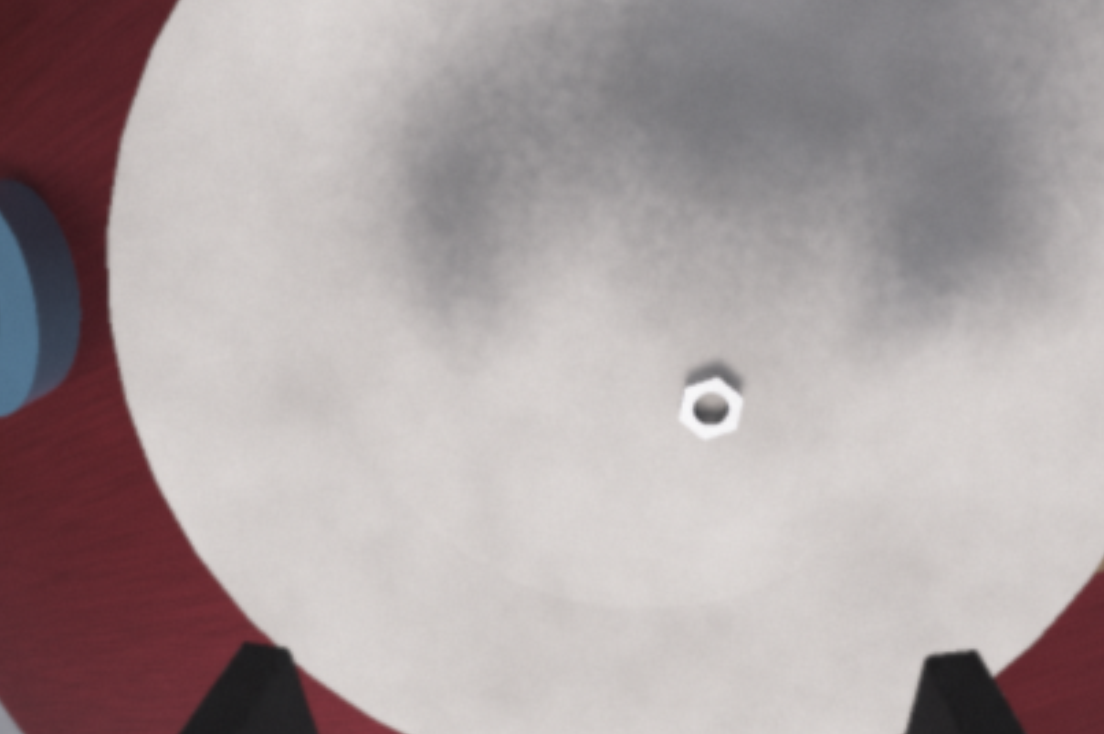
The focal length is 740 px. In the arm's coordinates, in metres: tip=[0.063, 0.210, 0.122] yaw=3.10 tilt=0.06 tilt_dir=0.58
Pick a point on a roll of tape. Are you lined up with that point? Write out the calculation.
Roll of tape: at (20, 283)
Where the gripper would land: (643, 421)
Offset right in the picture ≈ -0.173 m
Offset up in the picture ≈ 0.042 m
Picture right, in the arm's axes = (cos(yaw), sin(yaw)) = (cos(3.10), sin(3.10)) = (-0.999, 0.042)
Picture up, in the arm's axes = (-sin(yaw), cos(yaw)) = (-0.042, -0.999)
Move = offset right · picture right + offset up · picture up = -0.173 · (-0.999, 0.042) + 0.042 · (-0.042, -0.999) = (0.171, -0.049) m
Target = tip + move = (0.063, 0.210) + (0.171, -0.049) = (0.234, 0.161) m
Distance to move = √(0.171² + (-0.049)²) = 0.178 m
Lined up (within 0.02 m)? 0.178 ≥ 0.02, so no
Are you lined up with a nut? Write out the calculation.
Nut: at (710, 420)
Where the gripper would land: (643, 421)
Offset right in the picture ≈ 0.016 m
Offset up in the picture ≈ 0.003 m
Picture right, in the arm's axes = (cos(yaw), sin(yaw)) = (cos(3.10), sin(3.10)) = (-0.999, 0.042)
Picture up, in the arm's axes = (-sin(yaw), cos(yaw)) = (-0.042, -0.999)
Move = offset right · picture right + offset up · picture up = 0.016 · (-0.999, 0.042) + 0.003 · (-0.042, -0.999) = (-0.016, -0.002) m
Target = tip + move = (0.063, 0.210) + (-0.016, -0.002) = (0.047, 0.208) m
Distance to move = √((-0.016)² + (-0.002)²) = 0.016 m
Lined up (within 0.02 m)? 0.016 < 0.02, so yes
